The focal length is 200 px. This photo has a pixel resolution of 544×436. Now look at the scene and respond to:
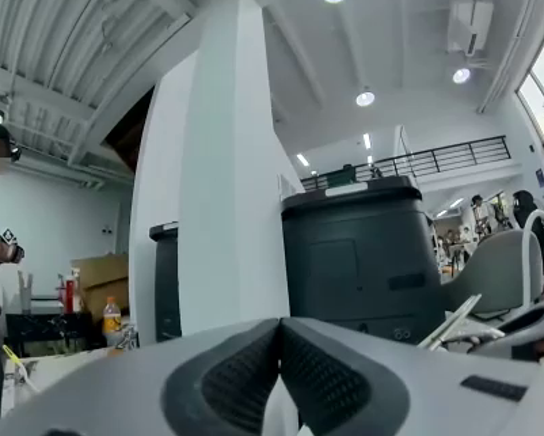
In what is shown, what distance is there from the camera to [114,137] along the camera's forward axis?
83.88 inches

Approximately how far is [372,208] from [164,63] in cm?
180.5

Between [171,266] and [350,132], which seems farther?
[350,132]

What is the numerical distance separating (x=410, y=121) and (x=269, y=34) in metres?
4.595

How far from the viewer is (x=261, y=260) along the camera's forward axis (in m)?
0.499

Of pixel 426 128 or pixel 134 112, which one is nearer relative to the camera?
pixel 134 112

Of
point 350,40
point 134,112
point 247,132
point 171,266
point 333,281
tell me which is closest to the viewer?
point 247,132

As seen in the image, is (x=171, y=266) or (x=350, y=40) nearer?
(x=171, y=266)

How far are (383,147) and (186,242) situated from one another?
22.570ft

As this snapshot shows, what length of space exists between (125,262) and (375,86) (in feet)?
22.944

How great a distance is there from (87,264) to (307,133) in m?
6.523

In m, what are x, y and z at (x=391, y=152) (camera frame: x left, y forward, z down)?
(-3.784, 5.788, -2.084)

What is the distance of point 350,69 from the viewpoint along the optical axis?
474.1 centimetres

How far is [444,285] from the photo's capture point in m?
0.626

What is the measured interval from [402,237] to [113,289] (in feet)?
5.663

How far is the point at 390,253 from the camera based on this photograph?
55.9 cm

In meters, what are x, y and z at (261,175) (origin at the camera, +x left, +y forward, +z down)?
(0.031, 0.576, -0.120)

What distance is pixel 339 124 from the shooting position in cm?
589.3

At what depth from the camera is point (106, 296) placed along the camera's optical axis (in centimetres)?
114.8

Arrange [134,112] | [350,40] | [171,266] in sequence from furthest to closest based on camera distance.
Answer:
[350,40] > [134,112] > [171,266]

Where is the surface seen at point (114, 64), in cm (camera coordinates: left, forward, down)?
(145.2, 134.9, -141.0)

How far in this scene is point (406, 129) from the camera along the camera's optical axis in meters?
5.153

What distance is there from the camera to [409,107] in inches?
197.02
